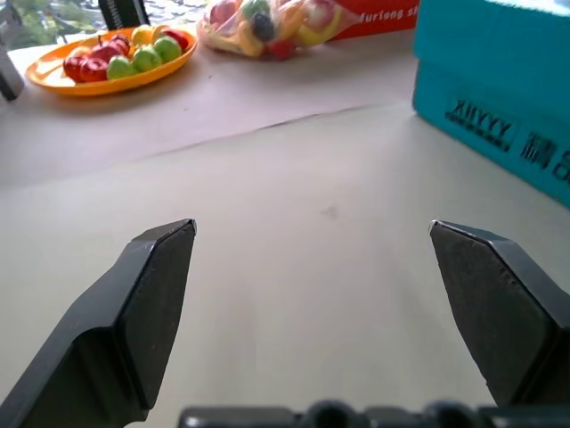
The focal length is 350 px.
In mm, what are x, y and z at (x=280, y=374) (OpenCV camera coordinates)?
(-2, 64, 139)

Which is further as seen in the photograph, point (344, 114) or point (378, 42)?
point (378, 42)

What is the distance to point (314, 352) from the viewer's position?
14.5cm

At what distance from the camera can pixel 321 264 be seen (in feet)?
0.585

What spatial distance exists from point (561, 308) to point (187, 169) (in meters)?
0.229

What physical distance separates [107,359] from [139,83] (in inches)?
13.09

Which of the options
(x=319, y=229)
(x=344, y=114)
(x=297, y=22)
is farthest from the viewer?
(x=297, y=22)

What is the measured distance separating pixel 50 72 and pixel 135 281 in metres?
0.416

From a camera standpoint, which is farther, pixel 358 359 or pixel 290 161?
pixel 290 161

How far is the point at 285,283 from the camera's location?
172mm

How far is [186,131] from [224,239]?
132 mm

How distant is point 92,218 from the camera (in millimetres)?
222

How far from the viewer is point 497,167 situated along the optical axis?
0.220 meters

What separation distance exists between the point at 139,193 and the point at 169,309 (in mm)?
173

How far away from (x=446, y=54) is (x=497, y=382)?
0.701 ft

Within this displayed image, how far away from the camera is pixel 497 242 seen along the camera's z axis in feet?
0.255

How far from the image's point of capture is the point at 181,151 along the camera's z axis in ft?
0.882

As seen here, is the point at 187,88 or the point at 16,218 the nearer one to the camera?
the point at 16,218

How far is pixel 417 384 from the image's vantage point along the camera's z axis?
13.1 cm

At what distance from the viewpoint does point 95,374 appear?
0.200 feet

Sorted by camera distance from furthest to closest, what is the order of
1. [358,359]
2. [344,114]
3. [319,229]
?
[344,114] > [319,229] > [358,359]

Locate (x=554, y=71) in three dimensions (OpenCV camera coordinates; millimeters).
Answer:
(131, -70, 168)

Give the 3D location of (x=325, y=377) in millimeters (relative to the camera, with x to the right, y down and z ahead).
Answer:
(16, 64, 137)
